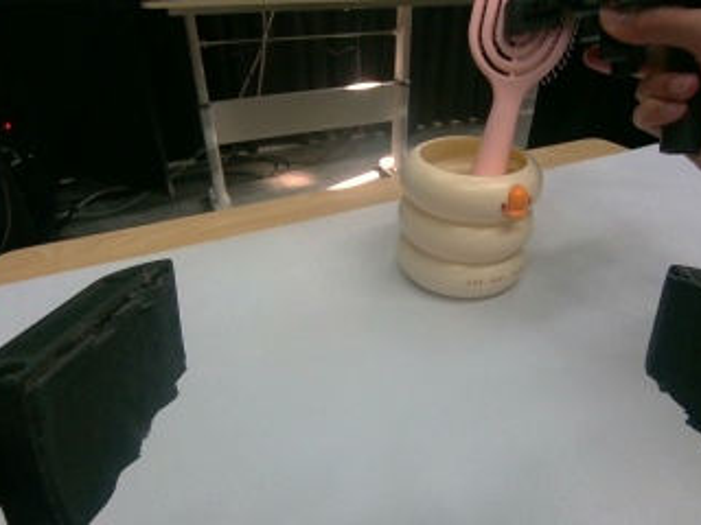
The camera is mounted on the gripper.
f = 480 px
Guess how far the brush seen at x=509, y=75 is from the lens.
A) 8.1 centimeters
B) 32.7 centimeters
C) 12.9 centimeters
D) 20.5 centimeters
B) 32.7 centimeters
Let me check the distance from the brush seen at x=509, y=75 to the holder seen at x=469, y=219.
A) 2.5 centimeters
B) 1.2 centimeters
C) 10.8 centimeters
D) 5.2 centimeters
C) 10.8 centimeters
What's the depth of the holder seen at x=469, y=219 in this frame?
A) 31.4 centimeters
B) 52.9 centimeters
A) 31.4 centimeters
